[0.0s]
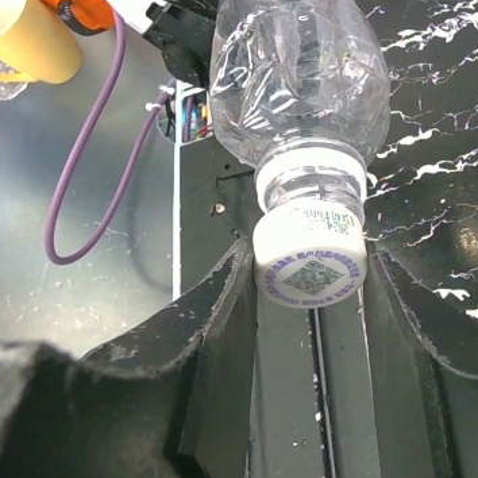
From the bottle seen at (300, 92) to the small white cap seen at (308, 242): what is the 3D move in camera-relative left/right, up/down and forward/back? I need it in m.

right: 0.003; down: 0.040; back: 0.029

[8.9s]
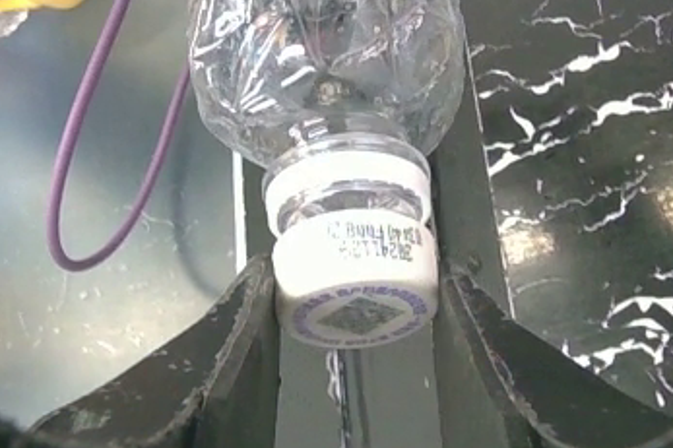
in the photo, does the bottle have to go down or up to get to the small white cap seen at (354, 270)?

down

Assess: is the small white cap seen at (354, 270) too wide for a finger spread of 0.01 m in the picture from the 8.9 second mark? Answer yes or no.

Yes.

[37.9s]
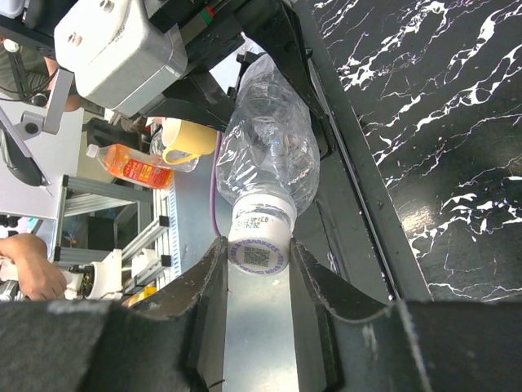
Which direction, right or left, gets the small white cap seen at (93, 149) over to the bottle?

right

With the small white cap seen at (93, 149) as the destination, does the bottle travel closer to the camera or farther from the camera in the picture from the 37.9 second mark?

farther

